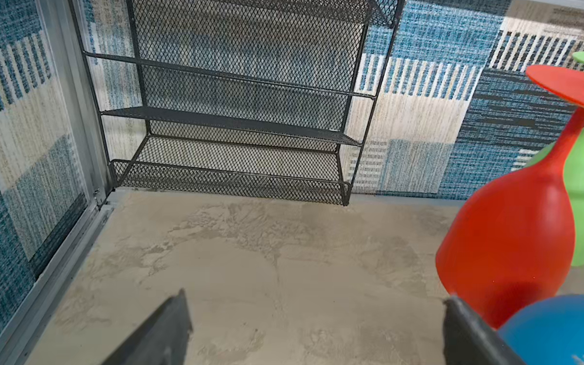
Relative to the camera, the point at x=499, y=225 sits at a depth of 22.5 centimeters.
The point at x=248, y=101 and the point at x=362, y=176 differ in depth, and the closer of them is the point at x=248, y=101.
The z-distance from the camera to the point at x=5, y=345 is 42.7 centimeters.
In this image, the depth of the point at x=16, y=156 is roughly 42.5 centimeters.
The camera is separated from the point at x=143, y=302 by 43.9 centimeters.
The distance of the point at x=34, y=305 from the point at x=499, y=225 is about 52.5 centimeters.
